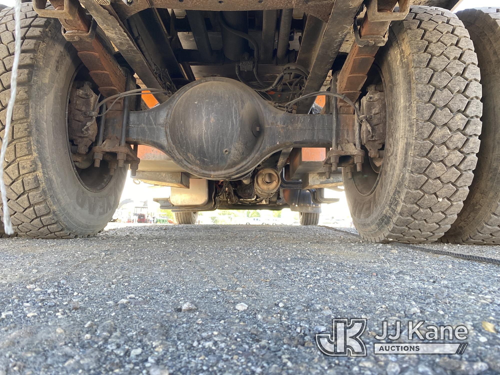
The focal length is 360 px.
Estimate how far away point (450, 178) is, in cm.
135.1
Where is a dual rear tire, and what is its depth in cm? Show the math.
Pixel: (421, 132)
Endpoints: (401, 240), (443, 10)
Apparent size = sqrt((443 - 401)^2 + (240 - 10)^2) = 234 px
Actual size ≈ 89.2 cm
Depth = focal length * actual size / apparent size = 360 * 89.2 / 234 = 137.2 cm
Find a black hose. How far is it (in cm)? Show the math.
Pixel: (251, 42)
Endpoints: (219, 12), (265, 85)
Apparent size = sqrt((265 - 219)^2 + (85 - 12)^2) = 86 px
Actual size ≈ 40.6 cm
Depth = focal length * actual size / apparent size = 360 * 40.6 / 86 = 170.0 cm
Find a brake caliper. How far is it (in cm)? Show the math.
Pixel: (374, 121)
Endpoints: (374, 84), (376, 164)
Apparent size = sqrt((376 - 374)^2 + (164 - 84)^2) = 80 px
Actual size ≈ 35.7 cm
Depth = focal length * actual size / apparent size = 360 * 35.7 / 80 = 160.7 cm
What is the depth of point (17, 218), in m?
1.473
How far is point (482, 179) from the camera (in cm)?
150.2
